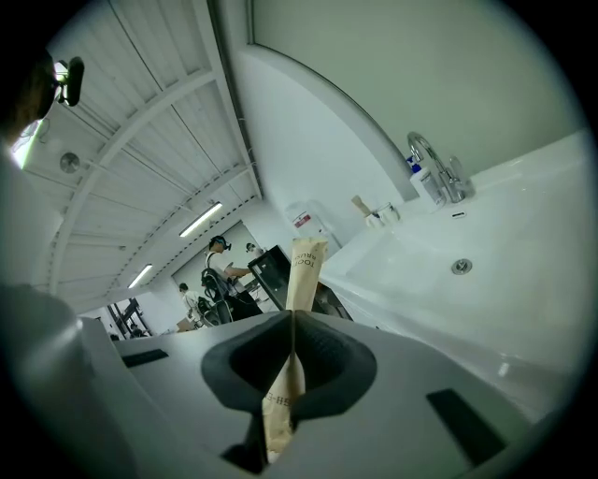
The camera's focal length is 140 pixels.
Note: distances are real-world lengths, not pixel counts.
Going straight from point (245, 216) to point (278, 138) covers 316 cm.
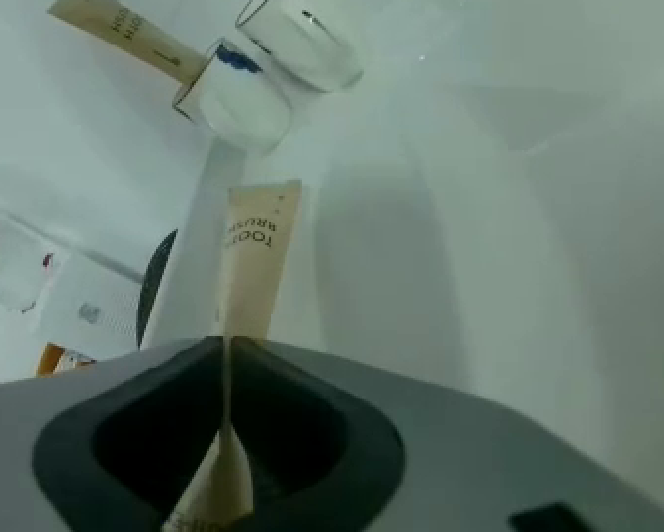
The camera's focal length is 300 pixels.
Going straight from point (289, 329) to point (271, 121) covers 17 cm.
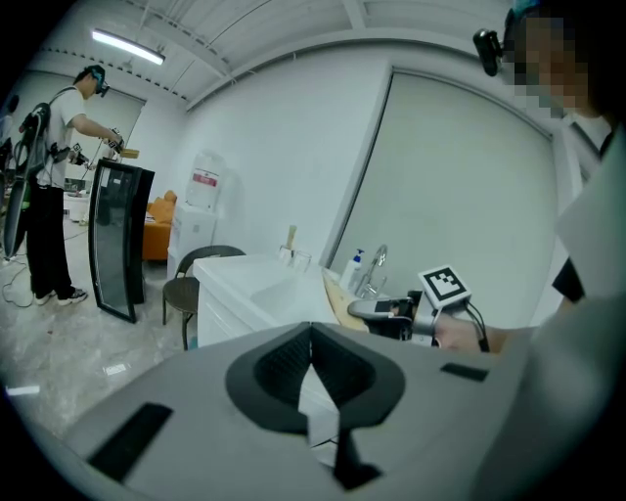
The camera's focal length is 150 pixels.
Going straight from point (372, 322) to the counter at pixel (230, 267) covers 46 cm.
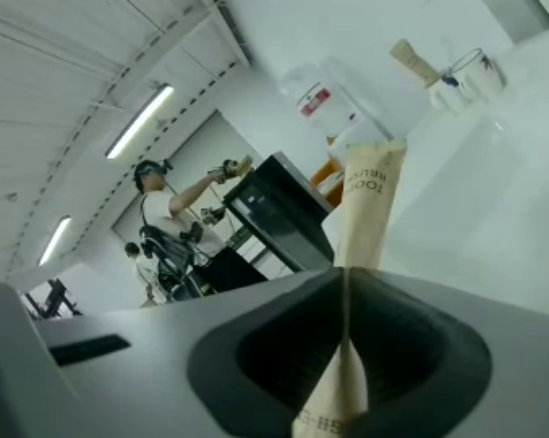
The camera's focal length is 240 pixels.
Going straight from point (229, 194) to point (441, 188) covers 125 cm.
